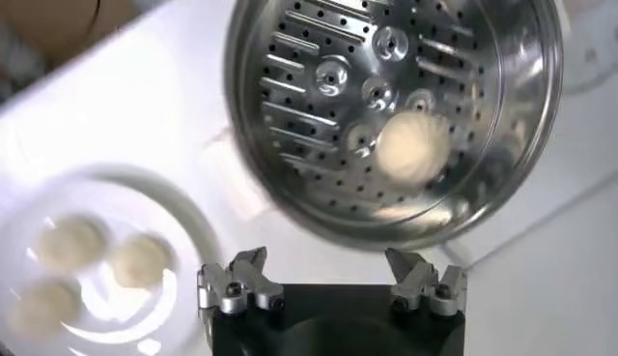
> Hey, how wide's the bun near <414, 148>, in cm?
7.3
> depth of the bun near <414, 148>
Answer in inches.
12.2
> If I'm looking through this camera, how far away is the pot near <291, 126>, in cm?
34.0
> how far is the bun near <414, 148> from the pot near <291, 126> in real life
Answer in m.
0.130
